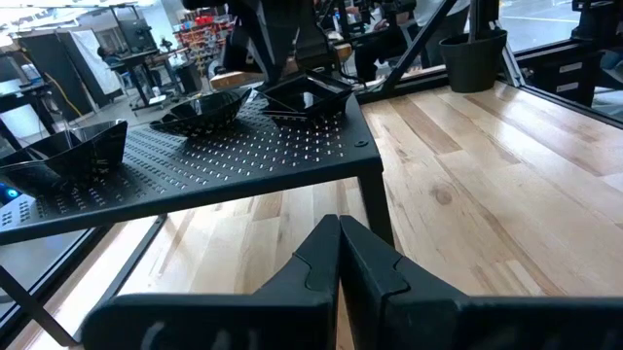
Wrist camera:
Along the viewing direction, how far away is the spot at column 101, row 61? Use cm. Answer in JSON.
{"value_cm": 349.9}
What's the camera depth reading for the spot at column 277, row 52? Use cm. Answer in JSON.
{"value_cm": 28.2}
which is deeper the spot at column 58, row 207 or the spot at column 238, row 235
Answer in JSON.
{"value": "spot at column 238, row 235"}
